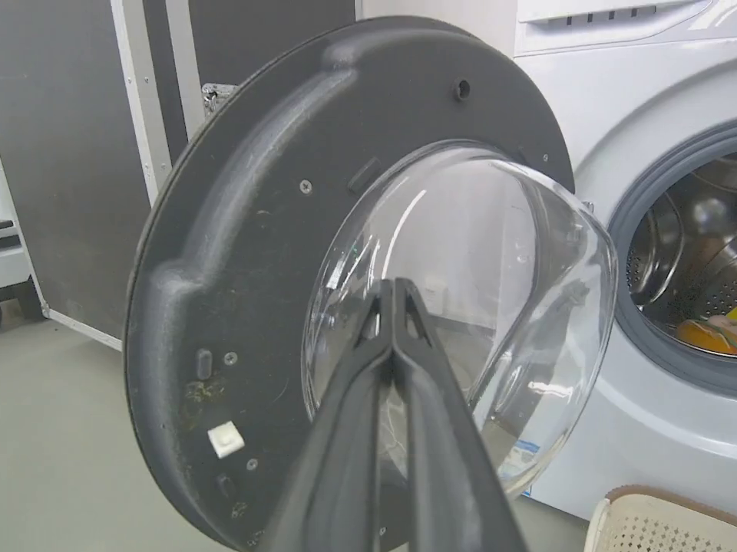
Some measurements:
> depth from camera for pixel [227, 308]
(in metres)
0.209m
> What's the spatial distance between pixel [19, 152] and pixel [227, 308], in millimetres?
1206mm
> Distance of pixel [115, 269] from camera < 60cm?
No
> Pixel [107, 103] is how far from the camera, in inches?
26.7in
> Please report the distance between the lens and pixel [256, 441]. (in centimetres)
23.0cm
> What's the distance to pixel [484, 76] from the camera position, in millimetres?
278mm
